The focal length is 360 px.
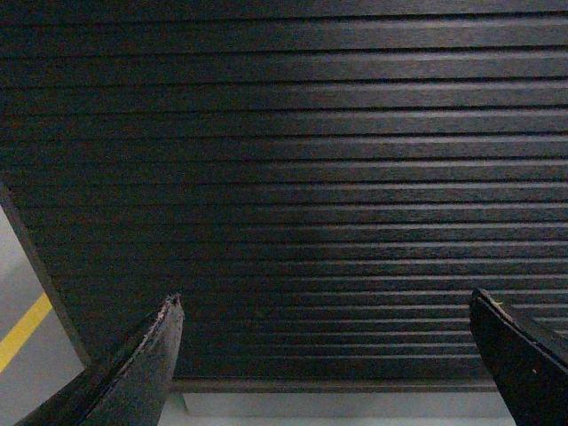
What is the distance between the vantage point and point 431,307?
1.369ft

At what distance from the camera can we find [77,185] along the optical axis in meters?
0.34

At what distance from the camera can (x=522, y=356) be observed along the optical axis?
0.08 metres

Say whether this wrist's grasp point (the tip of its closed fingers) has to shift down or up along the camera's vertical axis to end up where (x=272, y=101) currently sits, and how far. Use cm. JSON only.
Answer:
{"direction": "up", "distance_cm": 12.3}

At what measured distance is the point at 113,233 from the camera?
37.1cm

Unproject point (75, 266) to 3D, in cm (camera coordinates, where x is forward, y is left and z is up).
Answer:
(38.8, 23.8, -5.0)

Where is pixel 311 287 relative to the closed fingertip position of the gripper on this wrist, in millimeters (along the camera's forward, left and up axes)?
(308, -12, -53)

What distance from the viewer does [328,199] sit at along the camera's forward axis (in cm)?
34.5

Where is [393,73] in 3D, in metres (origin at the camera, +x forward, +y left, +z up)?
(0.288, -0.081, 0.120)

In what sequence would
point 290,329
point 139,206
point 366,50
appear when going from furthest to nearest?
point 290,329 → point 139,206 → point 366,50

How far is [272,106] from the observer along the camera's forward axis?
0.984 ft

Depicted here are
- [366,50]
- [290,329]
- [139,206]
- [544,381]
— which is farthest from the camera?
[290,329]

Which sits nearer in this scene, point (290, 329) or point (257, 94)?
point (257, 94)

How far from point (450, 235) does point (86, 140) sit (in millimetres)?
358

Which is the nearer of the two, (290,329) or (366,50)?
(366,50)

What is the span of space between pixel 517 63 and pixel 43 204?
1.460ft

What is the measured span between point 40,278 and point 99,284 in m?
0.06

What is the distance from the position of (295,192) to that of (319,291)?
0.430ft

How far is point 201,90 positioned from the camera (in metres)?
0.29

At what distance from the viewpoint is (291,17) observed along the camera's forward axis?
0.875 ft

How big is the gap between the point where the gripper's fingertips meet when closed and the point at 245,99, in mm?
238

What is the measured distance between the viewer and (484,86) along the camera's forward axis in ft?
0.96

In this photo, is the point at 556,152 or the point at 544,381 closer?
the point at 544,381

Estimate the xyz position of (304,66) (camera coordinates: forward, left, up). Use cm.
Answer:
(28.3, -0.9, 12.4)

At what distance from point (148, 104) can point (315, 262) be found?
0.23 meters

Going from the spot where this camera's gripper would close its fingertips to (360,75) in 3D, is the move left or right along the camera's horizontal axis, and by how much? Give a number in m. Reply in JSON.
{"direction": "right", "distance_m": 0.046}

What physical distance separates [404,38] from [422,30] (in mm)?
14
